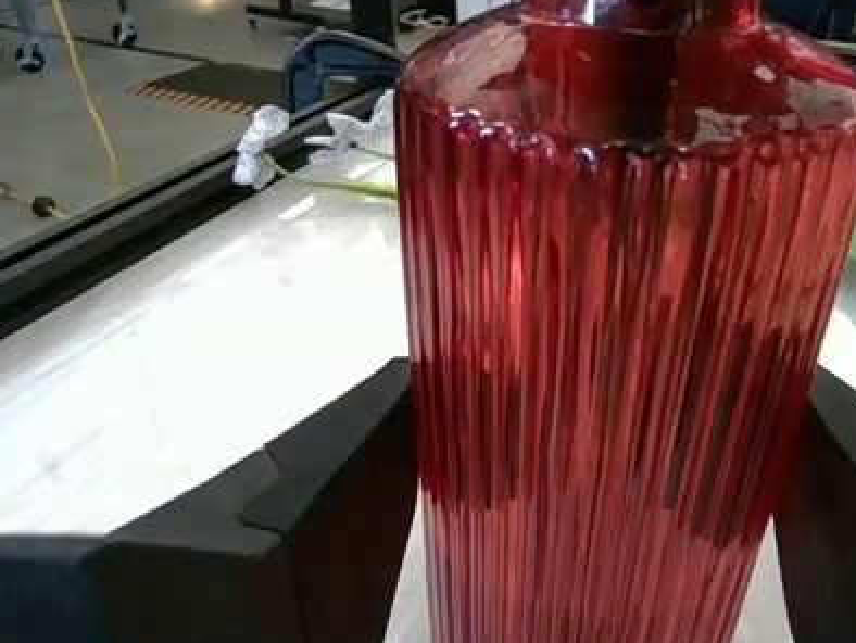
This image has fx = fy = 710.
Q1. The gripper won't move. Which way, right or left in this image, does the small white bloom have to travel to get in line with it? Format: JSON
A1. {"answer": "right"}

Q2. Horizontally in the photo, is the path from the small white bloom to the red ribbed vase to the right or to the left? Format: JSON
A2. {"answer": "right"}

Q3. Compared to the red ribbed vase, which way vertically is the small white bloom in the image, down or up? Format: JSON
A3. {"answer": "up"}

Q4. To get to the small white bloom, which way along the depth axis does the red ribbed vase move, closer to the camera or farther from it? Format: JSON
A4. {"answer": "farther"}

